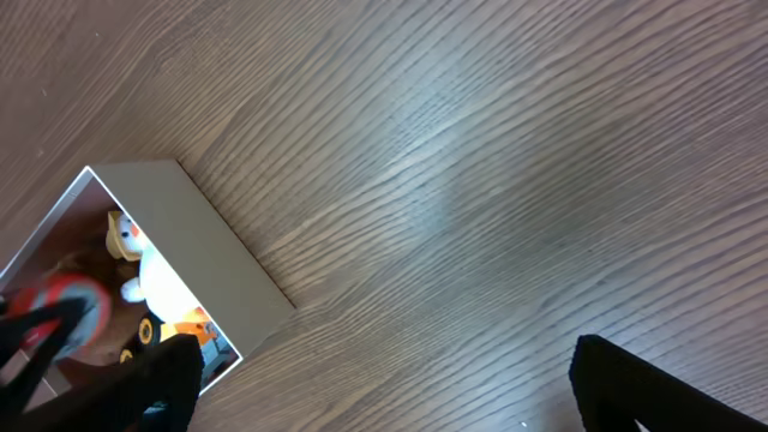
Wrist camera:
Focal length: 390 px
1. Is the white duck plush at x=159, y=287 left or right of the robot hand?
Left
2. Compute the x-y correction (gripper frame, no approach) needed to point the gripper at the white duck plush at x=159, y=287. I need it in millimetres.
Left 189 mm, down 121 mm
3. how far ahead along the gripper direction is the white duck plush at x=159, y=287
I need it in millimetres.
About 199 mm
